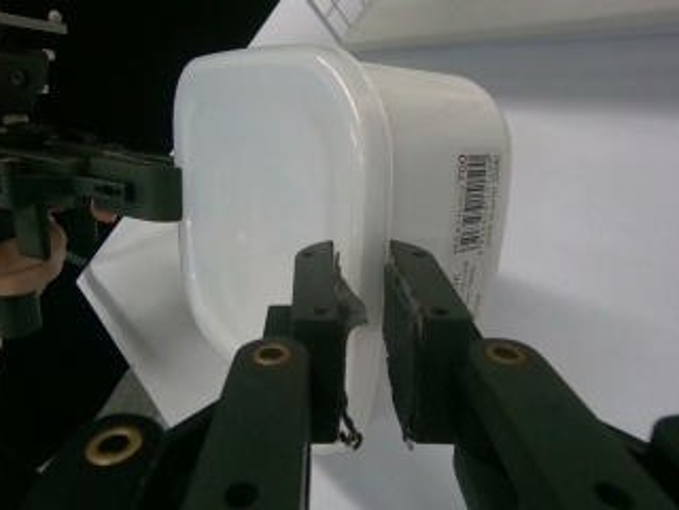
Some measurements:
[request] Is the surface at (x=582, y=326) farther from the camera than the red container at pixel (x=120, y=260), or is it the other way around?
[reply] I don't see the red container anywhere in the frame.
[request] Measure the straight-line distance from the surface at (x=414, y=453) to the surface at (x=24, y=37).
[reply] The Euclidean distance from the surface at (x=414, y=453) to the surface at (x=24, y=37) measures 26.6 centimeters.
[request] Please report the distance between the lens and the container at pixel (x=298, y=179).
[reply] The camera is separated from the container at pixel (x=298, y=179) by 13.2 centimeters.
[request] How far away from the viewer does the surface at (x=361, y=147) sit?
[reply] The surface at (x=361, y=147) has a depth from the camera of 10.0 centimeters.
